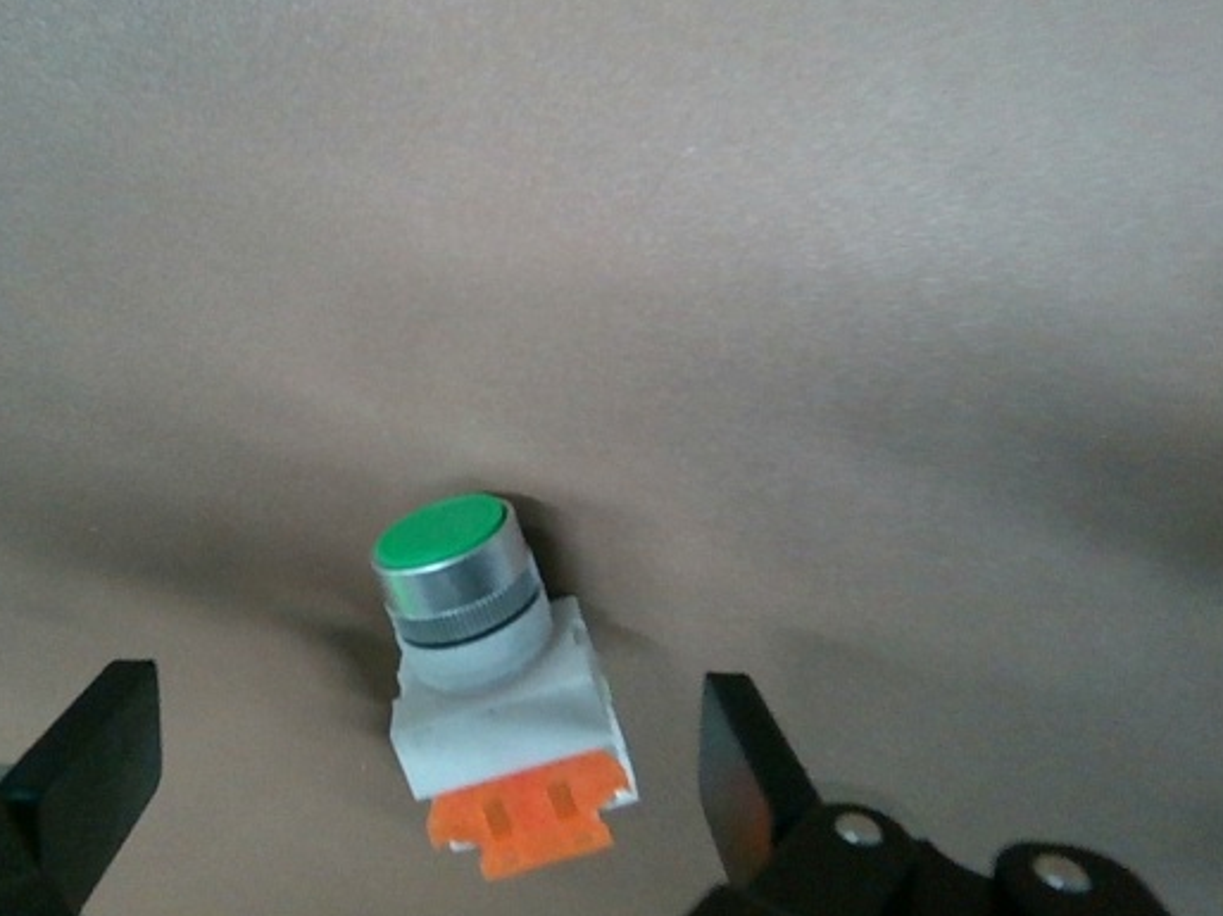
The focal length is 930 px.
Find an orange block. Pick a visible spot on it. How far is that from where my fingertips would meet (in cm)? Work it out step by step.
Where the fingertips would meet: at (432, 725), depth ≈ 16.4 cm
Orange block: at (527, 819), depth ≈ 15.4 cm
Ahead = object depth − fingertip depth = 15.4 − 16.4 = -1.0 cm
Right of the fingertips ≈ 1.6 cm
Down from the fingertips ≈ 1.2 cm
Distance = √(ahead² + right² + down²) = √((-1.0)² + 1.6² + 1.2²) = 2.2 cm
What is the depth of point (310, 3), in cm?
15.1
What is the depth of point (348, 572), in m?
0.176
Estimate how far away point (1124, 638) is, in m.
0.179
